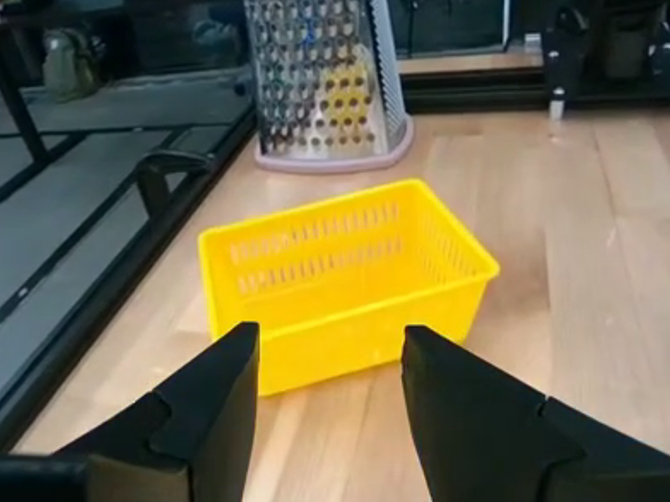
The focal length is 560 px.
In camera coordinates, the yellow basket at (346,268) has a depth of 38.4 cm.
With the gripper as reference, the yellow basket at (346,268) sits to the right.
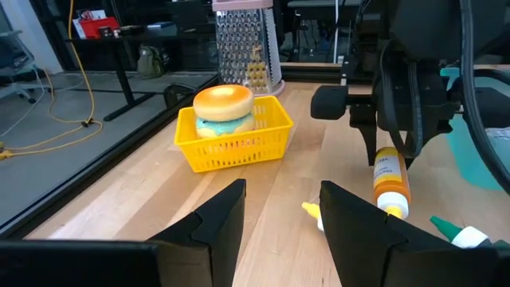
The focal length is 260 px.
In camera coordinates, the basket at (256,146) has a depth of 33.9 cm.
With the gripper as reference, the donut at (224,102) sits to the left.
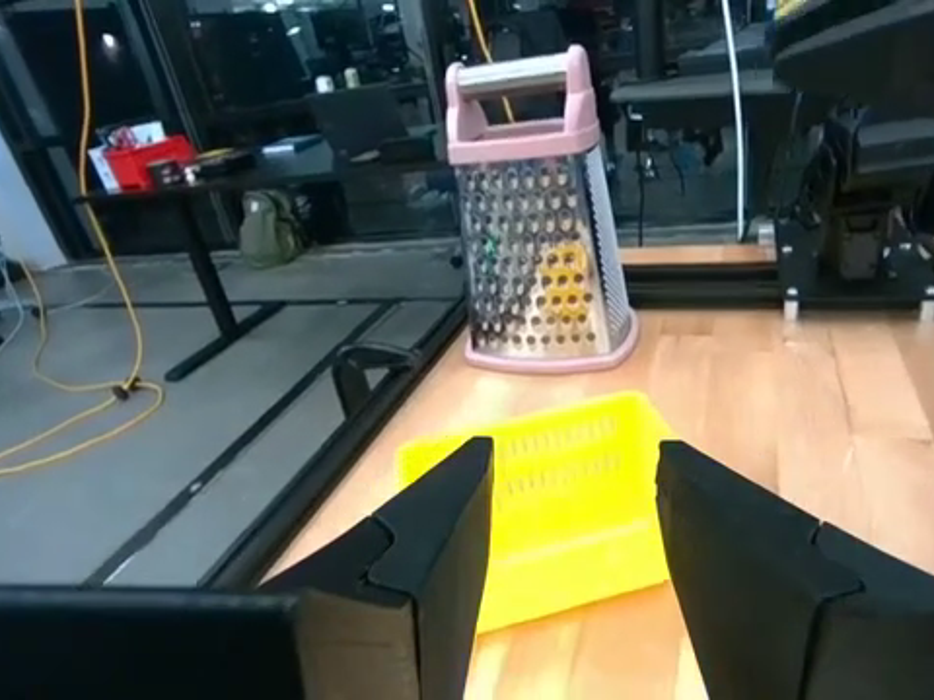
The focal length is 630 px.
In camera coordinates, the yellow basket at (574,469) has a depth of 39.2 cm.
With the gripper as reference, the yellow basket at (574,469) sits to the right.
